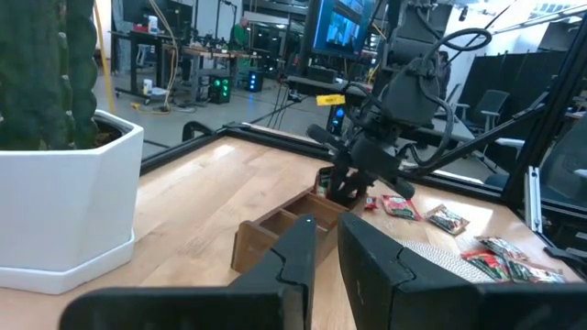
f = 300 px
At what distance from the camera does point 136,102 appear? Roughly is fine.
13 ft from the camera.
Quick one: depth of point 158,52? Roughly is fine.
Around 12 ft.
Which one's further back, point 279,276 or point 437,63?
It would be point 437,63.
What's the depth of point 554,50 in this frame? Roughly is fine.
Roughly 11 ft from the viewpoint.
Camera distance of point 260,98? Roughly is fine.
16 ft or so.
